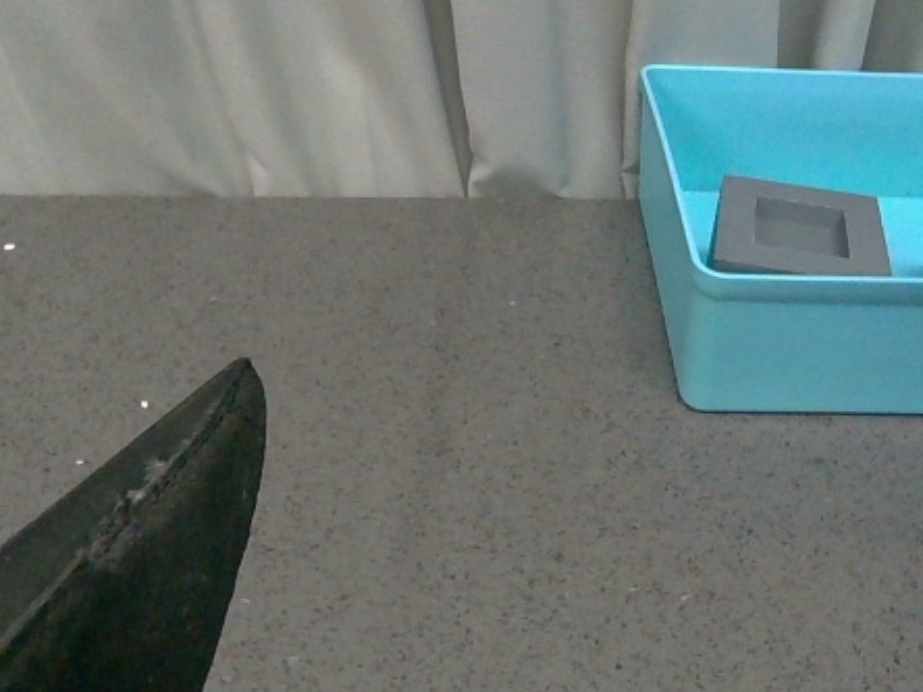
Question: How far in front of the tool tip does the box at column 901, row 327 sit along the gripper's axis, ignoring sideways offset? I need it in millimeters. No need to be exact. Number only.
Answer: 247

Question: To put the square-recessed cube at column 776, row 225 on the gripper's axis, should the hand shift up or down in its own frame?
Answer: down

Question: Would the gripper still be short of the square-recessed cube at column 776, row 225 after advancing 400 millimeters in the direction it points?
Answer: No

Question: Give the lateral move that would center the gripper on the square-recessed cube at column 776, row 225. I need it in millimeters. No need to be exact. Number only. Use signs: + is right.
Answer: 135

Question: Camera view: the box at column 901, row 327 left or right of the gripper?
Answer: right

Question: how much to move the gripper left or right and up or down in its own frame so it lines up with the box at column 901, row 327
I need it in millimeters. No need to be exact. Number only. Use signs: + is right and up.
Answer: 176, -178

